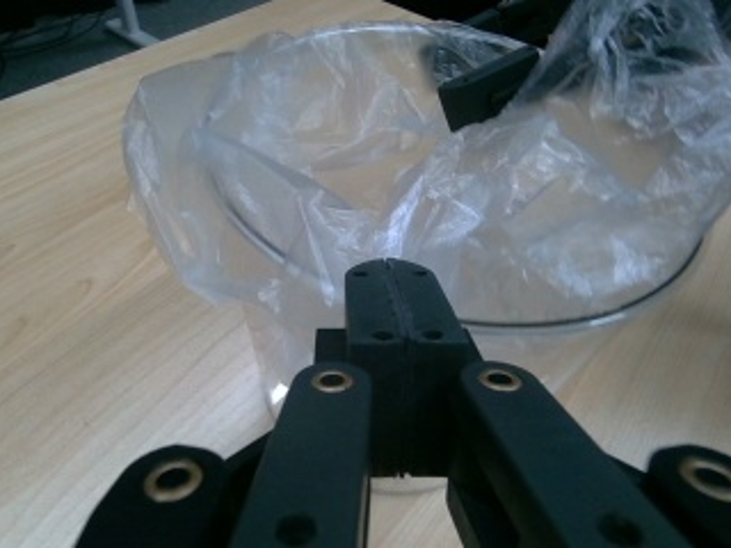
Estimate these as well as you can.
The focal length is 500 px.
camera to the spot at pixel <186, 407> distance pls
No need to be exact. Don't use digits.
two hundred fifty-nine millimetres
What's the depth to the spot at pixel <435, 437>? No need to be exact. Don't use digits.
eighty-three millimetres
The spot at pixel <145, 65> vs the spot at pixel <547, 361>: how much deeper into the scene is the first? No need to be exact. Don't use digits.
one hundred seventy-eight millimetres
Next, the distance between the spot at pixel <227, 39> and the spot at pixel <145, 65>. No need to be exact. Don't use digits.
ninety-eight millimetres
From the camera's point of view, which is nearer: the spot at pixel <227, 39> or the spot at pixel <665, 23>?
the spot at pixel <665, 23>
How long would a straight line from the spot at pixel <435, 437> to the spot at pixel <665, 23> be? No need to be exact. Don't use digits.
one hundred fifty-six millimetres
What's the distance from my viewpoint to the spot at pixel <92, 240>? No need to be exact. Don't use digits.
three hundred twenty-four millimetres
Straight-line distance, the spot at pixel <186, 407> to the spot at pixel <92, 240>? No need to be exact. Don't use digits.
one hundred forty-six millimetres
